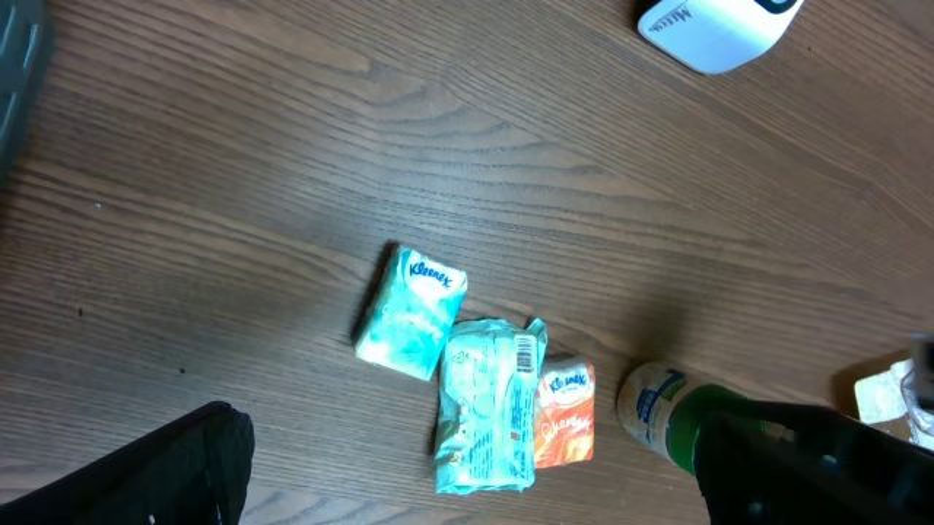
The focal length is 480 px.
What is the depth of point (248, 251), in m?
0.288
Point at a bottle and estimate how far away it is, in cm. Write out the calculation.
Position in the image: (666, 400)
Opposite edges: (648, 445), (692, 376)
Apparent size = sqrt((692 - 648)**2 + (445 - 376)**2) = 82 px
Physical size ~ 5.9 cm
Distance = focal length * physical size / apparent size = 480 * 5.9 / 82 = 34.5 cm
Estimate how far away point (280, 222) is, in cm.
29.2
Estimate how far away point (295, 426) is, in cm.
30.9
